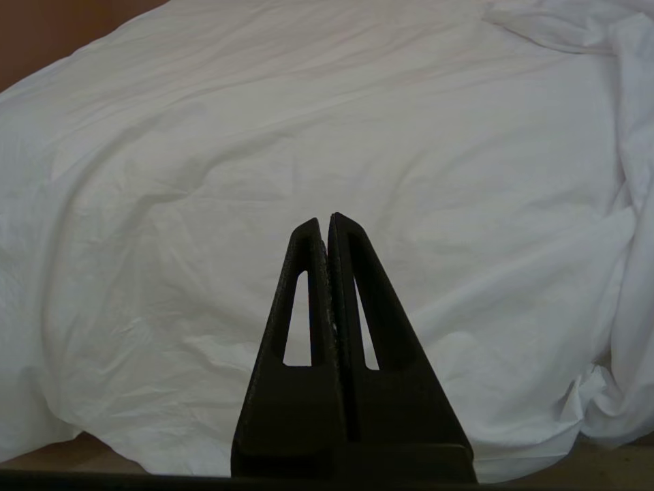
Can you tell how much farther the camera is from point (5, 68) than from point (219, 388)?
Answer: 110.6 centimetres
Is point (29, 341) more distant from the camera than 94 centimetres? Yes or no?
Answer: No
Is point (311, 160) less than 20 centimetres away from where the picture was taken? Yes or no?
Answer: No
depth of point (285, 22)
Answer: 87.5 centimetres
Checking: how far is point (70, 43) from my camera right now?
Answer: 200.0 centimetres
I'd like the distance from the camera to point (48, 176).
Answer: 46.1 centimetres
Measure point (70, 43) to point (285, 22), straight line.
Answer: 168.1 centimetres
